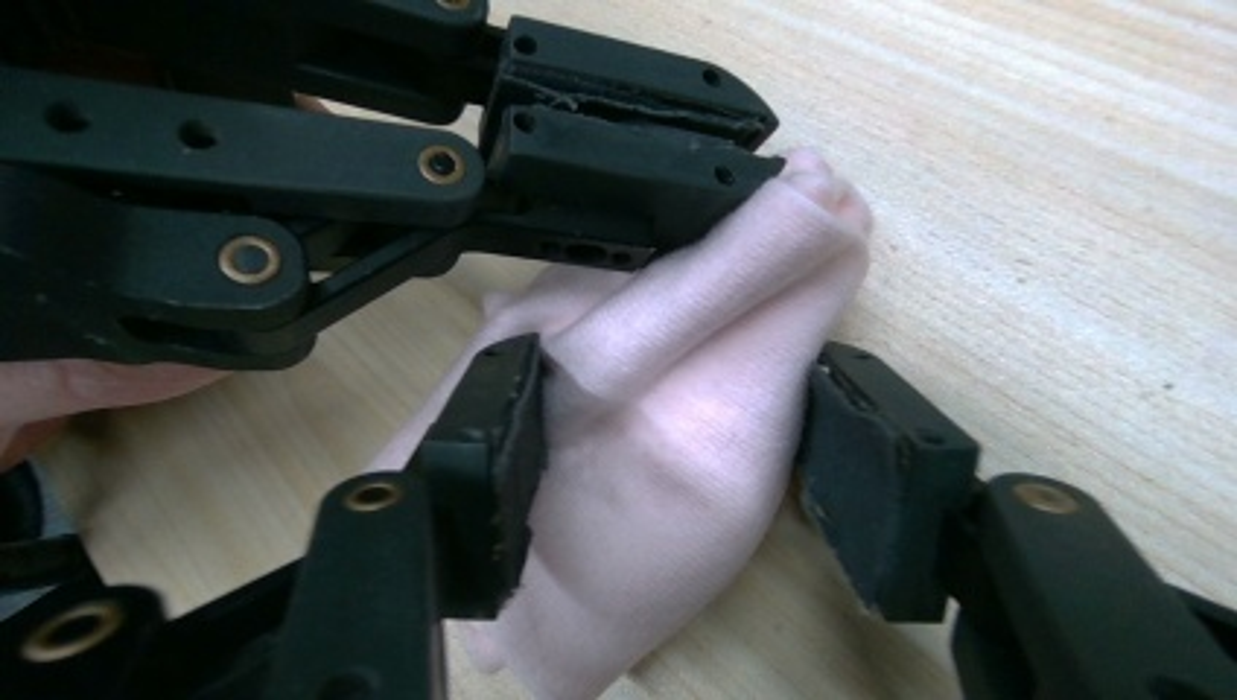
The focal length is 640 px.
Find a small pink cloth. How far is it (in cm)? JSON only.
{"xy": [684, 342], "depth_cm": 8.2}
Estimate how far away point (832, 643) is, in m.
0.10
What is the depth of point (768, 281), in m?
0.08
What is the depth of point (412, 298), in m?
0.14
